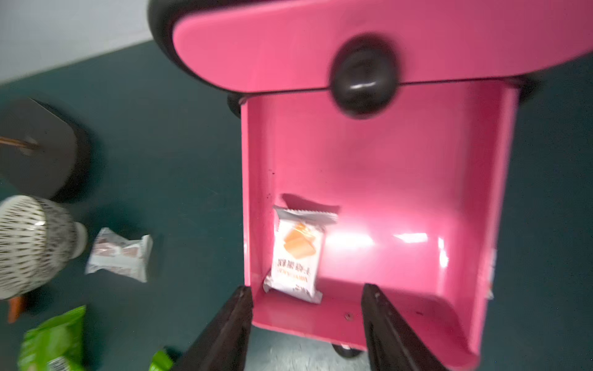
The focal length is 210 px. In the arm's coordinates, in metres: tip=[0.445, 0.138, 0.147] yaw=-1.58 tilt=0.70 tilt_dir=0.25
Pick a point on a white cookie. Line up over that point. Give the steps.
White cookie: pixel (296, 254)
Going straight down, the gripper lands at: (322, 265)
Error right in the picture: about -0.021 m
Error up in the picture: about 0.010 m
Picture right, in the arm's axes = (cos(yaw), sin(yaw)) = (cos(-1.58), sin(-1.58)) = (-0.009, -1.000)
Picture up, in the arm's axes = (-sin(yaw), cos(yaw)) = (1.000, -0.009)
Move = error right * picture right + error up * picture up = -0.021 * (-0.009, -1.000) + 0.010 * (1.000, -0.009) = (0.010, 0.021) m
Target = tip + move = (0.445, 0.138) + (0.010, 0.021) = (0.455, 0.159) m
Length of the move = sqrt(0.010^2 + 0.021^2) = 0.023 m
Lined up before moving (within 0.02 m)? 0.023 >= 0.02, so no
